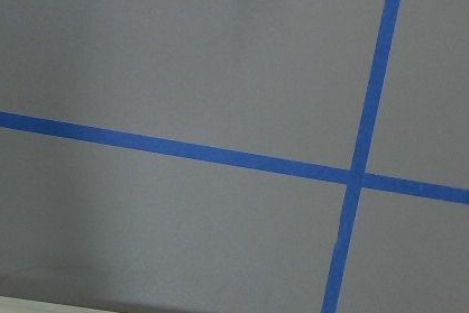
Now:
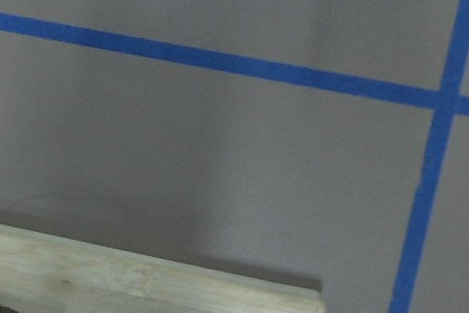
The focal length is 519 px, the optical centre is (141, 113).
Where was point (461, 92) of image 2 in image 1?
[367, 170]
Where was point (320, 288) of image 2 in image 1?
out of view
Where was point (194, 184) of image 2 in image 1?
[162, 252]
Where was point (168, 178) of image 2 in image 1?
[141, 248]
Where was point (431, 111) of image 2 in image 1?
[343, 186]
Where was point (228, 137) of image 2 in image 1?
[189, 212]
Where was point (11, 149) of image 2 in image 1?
[2, 229]
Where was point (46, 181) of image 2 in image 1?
[35, 255]
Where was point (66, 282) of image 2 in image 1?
out of view
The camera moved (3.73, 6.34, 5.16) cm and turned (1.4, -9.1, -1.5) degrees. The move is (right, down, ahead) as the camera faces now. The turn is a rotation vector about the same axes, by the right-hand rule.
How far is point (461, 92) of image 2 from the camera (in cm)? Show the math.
In image 1: (367, 170)
Lens distortion: small
Without the rotation = (367, 170) rotated by (-1.4, 9.1, 1.5) degrees = (472, 196)
Disparity in y = 196 - 92 = 104 px
Pixels from centre = 196 - 113 = 83 px
Depth = (focal length * move down - pixels from centre * move ahead) / disparity = (519 * 6.34 - 83 * 5.16) / 104 = (3290.46 - 428.28) / 104 = 2862.18 / 104 = 27.5 cm
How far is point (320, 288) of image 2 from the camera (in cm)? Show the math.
In image 1: out of view, so can't triangulate
Depth: about 28.5 cm
